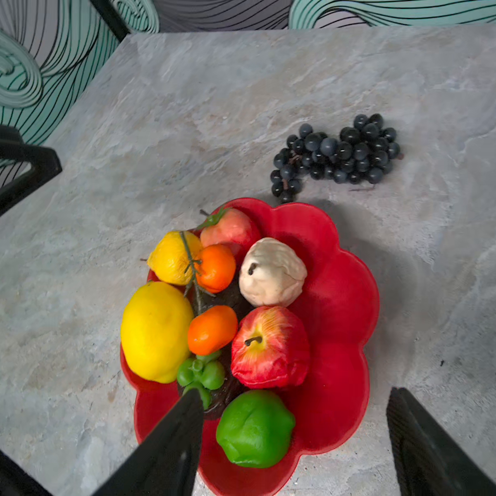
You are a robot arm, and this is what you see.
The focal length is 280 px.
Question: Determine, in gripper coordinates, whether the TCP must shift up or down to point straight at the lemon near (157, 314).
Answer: down

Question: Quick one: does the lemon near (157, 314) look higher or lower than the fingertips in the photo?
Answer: higher

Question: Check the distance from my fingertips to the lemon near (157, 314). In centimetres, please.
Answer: 20.3

